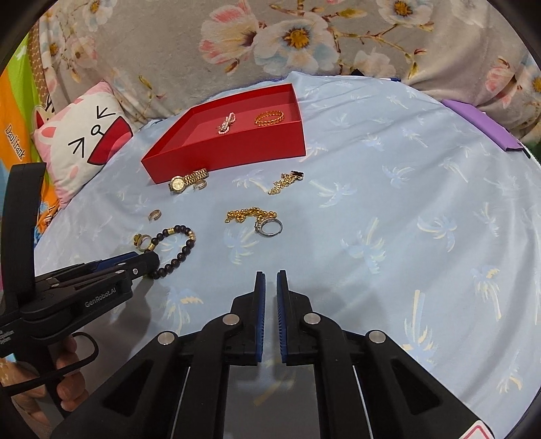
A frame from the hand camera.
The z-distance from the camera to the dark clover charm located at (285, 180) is 22.9 cm.
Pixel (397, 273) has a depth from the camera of 13.3 cm.
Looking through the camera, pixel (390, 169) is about 21.2 cm away.
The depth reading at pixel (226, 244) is 18.6 cm.
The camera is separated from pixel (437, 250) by 13.3 cm.
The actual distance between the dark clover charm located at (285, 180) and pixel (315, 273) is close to 11.7 cm.
